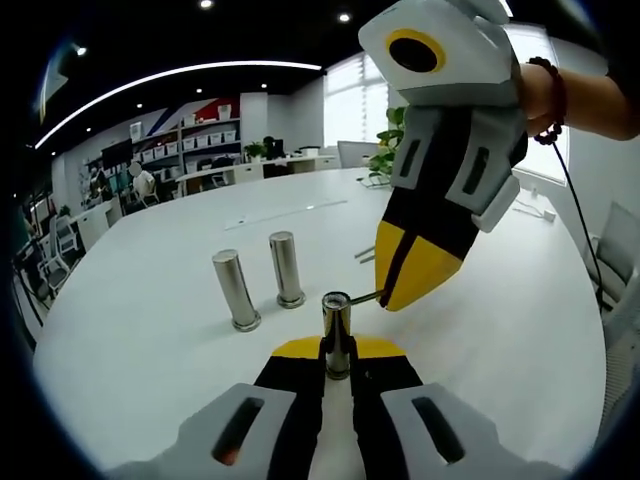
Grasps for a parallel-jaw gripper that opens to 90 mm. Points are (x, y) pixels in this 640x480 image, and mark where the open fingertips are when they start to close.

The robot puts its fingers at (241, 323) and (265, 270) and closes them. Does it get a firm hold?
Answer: No

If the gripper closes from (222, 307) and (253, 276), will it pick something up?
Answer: Yes

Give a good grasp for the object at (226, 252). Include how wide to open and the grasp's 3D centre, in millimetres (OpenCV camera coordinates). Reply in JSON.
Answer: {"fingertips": [[210, 297], [260, 282]], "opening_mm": 42, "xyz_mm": [-74, 35, 146]}

